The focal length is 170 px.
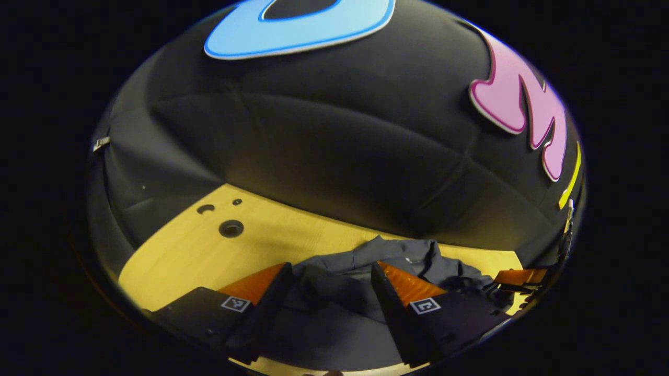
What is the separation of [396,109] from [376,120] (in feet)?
0.098

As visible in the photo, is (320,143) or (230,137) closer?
(320,143)

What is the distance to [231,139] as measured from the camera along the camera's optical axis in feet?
0.839

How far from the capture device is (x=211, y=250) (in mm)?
236

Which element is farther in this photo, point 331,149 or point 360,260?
point 360,260

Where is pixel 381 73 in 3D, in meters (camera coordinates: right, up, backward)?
(0.052, 0.147, -0.134)

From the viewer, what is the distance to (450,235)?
308 mm

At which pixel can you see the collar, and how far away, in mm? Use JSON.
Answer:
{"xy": [413, 256], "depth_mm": 300}

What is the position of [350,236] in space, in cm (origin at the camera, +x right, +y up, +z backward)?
(3.7, -10.8, -34.4)

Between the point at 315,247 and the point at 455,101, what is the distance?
1.144 ft

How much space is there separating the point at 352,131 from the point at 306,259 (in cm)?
24.5

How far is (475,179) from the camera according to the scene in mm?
191

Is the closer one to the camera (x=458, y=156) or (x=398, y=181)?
(x=458, y=156)

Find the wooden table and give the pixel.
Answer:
(182,250)

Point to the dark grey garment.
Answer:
(360, 285)

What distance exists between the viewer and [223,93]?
181mm

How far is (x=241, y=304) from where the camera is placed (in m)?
0.061

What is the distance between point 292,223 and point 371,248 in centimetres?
17.6

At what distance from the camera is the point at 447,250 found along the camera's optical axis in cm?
33.1

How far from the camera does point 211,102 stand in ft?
0.641
